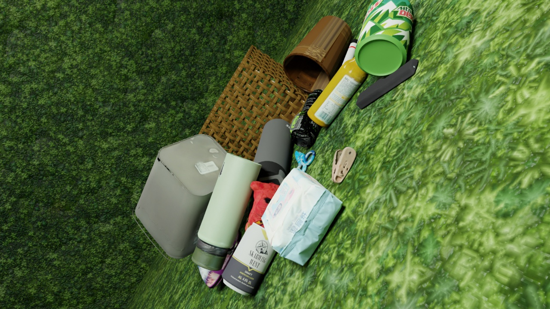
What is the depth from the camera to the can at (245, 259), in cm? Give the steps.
Opposite edges: (263, 227), (230, 288)
Physical size across the view ≈ 12.2 cm
Size in pixels = sqrt((263 - 230)^2 + (288 - 227)^2) = 69 px
Focal length ≈ 390 px
Depth = focal length * physical size / size in pixels = 390 * 12.2 / 69 = 69.0 cm
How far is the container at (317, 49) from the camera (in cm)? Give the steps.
Opposite edges: (347, 24), (294, 84)
Physical size across the view ≈ 20.7 cm
Size in pixels = sqrt((347 - 294)^2 + (84 - 24)^2) = 80 px
Depth = focal length * physical size / size in pixels = 390 * 20.7 / 80 = 100.9 cm
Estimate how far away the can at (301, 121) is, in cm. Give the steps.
Opposite edges: (322, 89), (298, 145)
Physical size across the view ≈ 13.5 cm
Size in pixels = sqrt((322 - 298)^2 + (145 - 89)^2) = 61 px
Depth = focal length * physical size / size in pixels = 390 * 13.5 / 61 = 86.3 cm
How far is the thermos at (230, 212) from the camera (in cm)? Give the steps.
Opposite edges: (245, 158), (205, 268)
Physical size across the view ≈ 23.6 cm
Size in pixels = sqrt((245 - 205)^2 + (268 - 158)^2) = 117 px
Depth = focal length * physical size / size in pixels = 390 * 23.6 / 117 = 78.7 cm
